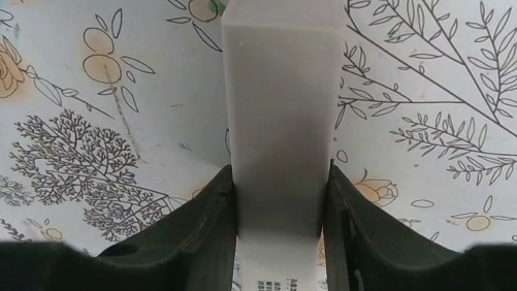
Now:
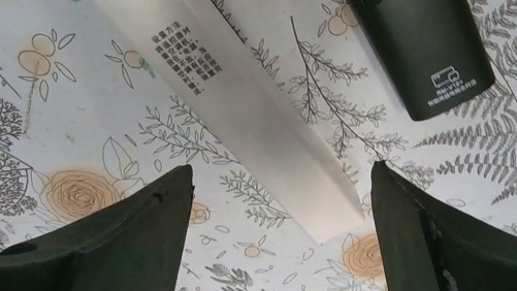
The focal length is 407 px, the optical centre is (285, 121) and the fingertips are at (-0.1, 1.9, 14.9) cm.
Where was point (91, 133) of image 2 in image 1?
[203, 132]
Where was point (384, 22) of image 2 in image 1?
out of view
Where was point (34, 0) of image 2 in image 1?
out of view
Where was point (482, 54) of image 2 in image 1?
out of view
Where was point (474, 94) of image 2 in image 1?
out of view
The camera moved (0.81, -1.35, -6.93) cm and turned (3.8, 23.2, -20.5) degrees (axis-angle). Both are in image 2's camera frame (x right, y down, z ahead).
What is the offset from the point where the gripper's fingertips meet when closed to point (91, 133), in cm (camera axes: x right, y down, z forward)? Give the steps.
Same point in image 1: (203, 132)
Lens distortion: small
With the camera's turn undone = (203, 132) rotated by (-3.8, -23.2, 20.5) degrees = (4, 95)
Parallax in x = 4 - 91 = -87 px
Pixels from centre = 4 - 285 = -281 px
Depth = (focal length × move right - pixels from centre × move ahead) / parallax = (407 × 0.81 - (-281) × (-6.93)) / (-87) = (329.67 - 1947.33) / (-87) = -1617.66 / (-87) = 18.6 cm
Right of the camera = (x - centre x) × depth / focal length = (91 - 285) × 18.6 / 407 = -8.9 cm
Down from the camera = (y - centre y) × depth / focal length = (133 - 121) × 18.6 / 407 = 0.5 cm
From the fingertips = (right, down, depth) - fingertips = (-8.9, 0.5, 18.6) - (-0.1, 1.9, 14.9) = (-8.8, -1.4, 3.7) cm
Between the fingers? no
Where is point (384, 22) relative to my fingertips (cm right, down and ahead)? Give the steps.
Same point in image 1: out of view, so can't triangulate
Estimated depth ≈ 15.5 cm
Right of the camera = (x - centre x) × depth / focal length = (384 - 285) × 15.5 / 407 = 3.8 cm
Down from the camera = (y - centre y) × depth / focal length = (22 - 121) × 15.5 / 407 = -3.8 cm
From the fingertips = (right, down, depth) - fingertips = (3.8, -3.8, 15.5) - (-0.1, 1.9, 14.9) = (3.9, -5.7, 0.6) cm
Between the fingers? no
